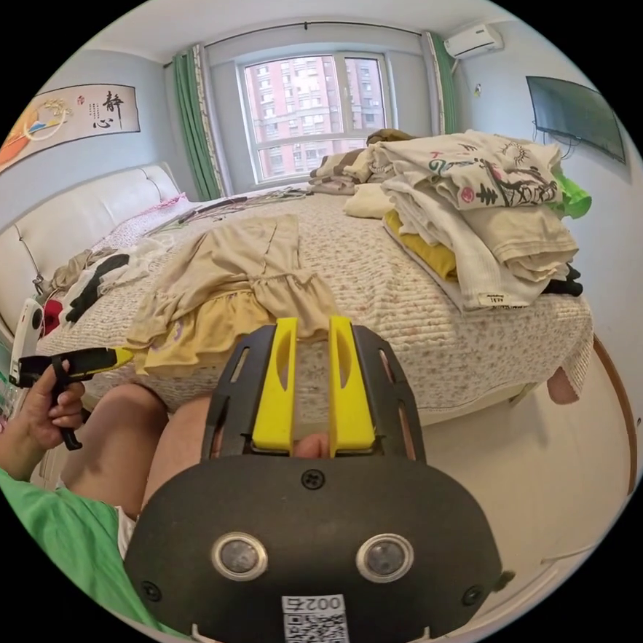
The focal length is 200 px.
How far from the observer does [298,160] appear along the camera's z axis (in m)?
2.274

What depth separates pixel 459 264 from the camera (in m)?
0.228

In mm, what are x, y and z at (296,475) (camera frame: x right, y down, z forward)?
(-6, 41, 45)

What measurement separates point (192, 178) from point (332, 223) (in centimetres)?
272.0

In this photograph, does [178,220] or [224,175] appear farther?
[224,175]

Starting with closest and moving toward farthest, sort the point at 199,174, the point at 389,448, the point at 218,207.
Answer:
1. the point at 389,448
2. the point at 218,207
3. the point at 199,174

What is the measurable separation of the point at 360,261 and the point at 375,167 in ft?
2.502

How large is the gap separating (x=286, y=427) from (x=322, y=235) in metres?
0.502

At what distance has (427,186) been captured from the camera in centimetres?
28.8

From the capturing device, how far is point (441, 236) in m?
0.267

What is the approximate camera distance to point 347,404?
7.1 cm

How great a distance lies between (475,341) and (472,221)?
0.180 meters

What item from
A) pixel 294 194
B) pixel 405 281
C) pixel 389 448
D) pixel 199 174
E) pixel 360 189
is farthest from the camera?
pixel 199 174

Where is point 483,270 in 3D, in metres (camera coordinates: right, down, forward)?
(0.220, -0.069, 0.221)

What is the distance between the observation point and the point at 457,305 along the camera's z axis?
0.267 metres

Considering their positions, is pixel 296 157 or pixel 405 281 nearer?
pixel 405 281

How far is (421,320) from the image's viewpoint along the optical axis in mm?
271

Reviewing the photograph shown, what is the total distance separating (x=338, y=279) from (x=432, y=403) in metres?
0.293

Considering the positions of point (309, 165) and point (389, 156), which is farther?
point (309, 165)

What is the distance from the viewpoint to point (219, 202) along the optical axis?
4.295 ft

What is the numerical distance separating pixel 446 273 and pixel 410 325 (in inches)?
3.90

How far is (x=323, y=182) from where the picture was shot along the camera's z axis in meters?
1.026

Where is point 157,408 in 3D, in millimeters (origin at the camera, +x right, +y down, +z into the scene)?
(-342, 184, 320)
